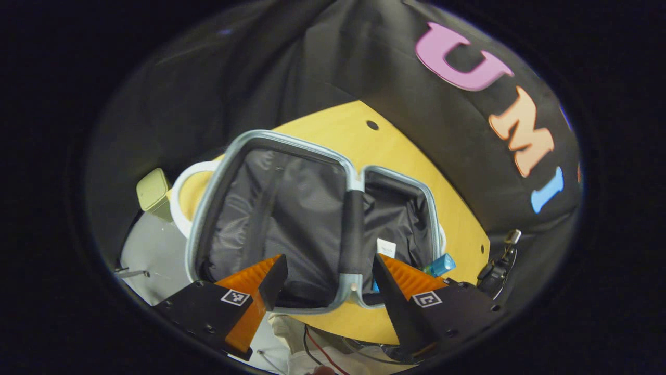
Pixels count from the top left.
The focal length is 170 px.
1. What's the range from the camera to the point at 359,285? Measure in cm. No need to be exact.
I'd estimate 21 centimetres.
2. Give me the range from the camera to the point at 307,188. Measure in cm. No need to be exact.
Depth: 28 centimetres.
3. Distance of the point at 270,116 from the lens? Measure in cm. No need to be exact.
The point at 270,116 sits about 82 centimetres away.
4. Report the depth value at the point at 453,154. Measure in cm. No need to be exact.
The camera is 54 centimetres from the point at 453,154.
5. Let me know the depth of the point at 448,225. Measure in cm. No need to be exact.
Approximately 49 centimetres.
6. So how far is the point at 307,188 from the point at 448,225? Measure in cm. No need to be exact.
It's about 53 centimetres.
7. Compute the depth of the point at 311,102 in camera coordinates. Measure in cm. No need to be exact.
That's 76 centimetres.
